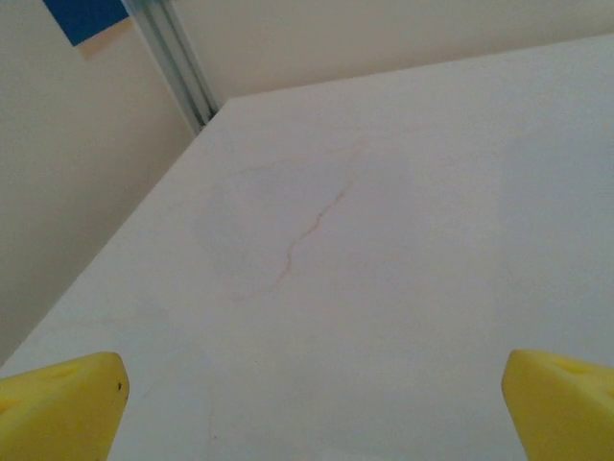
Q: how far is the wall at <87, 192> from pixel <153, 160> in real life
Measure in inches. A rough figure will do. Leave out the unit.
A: 4
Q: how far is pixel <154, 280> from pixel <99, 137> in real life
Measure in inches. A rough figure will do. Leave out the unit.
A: 8
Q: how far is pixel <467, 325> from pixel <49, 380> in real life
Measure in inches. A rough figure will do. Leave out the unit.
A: 7
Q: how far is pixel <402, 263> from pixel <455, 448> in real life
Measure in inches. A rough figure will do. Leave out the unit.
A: 4
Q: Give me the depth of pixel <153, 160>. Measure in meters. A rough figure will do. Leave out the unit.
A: 0.47
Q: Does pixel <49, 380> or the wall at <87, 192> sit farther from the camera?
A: wall at <87, 192>
